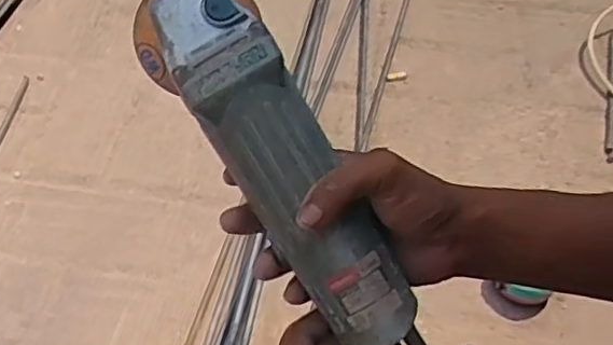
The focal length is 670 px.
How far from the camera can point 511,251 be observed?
0.422m

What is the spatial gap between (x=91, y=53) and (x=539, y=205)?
2.403ft

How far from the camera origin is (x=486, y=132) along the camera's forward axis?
899 millimetres

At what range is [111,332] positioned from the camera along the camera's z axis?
698mm

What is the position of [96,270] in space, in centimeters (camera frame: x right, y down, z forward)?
(-23.5, 10.9, 74.2)

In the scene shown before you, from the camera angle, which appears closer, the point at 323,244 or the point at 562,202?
the point at 323,244

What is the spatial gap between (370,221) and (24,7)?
32.86 inches

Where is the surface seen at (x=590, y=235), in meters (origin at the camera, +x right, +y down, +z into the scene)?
(0.176, 0.039, 0.422)

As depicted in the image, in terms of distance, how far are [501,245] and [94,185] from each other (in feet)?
1.810

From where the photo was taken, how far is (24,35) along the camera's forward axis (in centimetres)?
99.1

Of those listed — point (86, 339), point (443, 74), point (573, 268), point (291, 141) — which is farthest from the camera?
point (443, 74)

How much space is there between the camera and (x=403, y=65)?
3.172 ft

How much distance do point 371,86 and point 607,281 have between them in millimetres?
547

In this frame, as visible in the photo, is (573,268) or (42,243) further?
(42,243)

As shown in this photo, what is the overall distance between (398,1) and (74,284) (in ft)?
2.182

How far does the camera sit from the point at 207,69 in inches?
14.81

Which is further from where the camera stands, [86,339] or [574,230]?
[86,339]

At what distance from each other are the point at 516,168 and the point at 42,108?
0.633 m

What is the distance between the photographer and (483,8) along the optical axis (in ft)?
3.521

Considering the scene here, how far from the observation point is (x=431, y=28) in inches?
40.40

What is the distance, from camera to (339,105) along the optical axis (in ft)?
3.015

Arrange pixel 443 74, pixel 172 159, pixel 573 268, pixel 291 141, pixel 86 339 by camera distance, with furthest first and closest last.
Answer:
pixel 443 74
pixel 172 159
pixel 86 339
pixel 573 268
pixel 291 141

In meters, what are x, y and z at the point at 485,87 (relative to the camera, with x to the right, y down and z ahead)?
(0.252, -0.120, 0.953)
